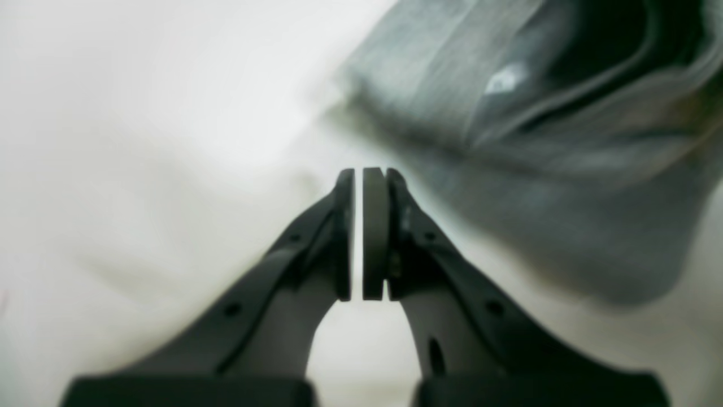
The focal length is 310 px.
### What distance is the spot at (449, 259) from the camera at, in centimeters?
7.5 centimeters.

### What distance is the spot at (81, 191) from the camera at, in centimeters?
24.9 centimeters.

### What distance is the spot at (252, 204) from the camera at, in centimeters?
20.7 centimeters.

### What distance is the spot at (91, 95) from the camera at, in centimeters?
24.3 centimeters.

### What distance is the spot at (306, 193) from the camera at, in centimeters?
19.4 centimeters.

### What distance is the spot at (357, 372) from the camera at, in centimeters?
18.9 centimeters.

